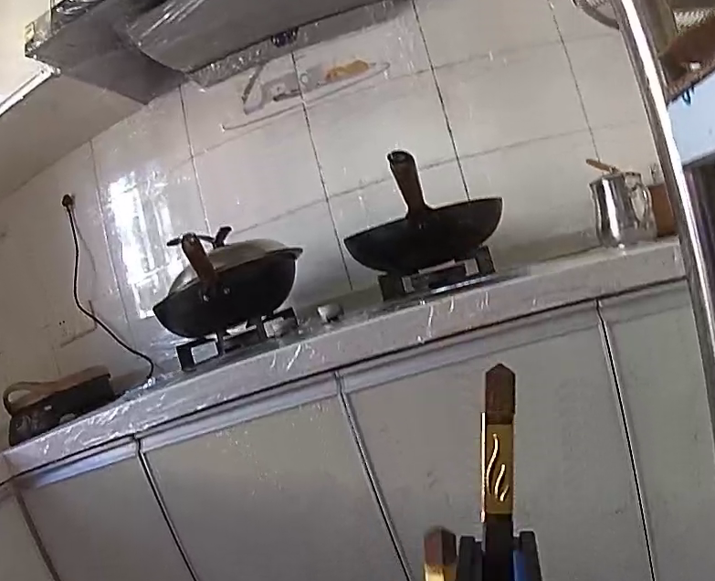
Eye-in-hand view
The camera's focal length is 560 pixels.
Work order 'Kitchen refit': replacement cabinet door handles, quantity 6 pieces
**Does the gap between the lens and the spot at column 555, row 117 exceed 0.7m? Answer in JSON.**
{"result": true}

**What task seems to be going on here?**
The gripper seems to be in a kitchen facing the stove, but no specific task is clear yet.

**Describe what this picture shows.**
A tilted view of a kitchen counter with two dark pans on a stove, one of them covered with a lid, along with a shiny metal pitcher, a dark appliance with a cord, and part of a gripper at the bottom.

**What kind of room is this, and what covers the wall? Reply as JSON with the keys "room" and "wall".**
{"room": "kitchen", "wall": "white tiles"}

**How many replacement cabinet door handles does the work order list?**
6 pieces

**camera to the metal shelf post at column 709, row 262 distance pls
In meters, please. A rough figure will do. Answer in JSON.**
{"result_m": 0.3}

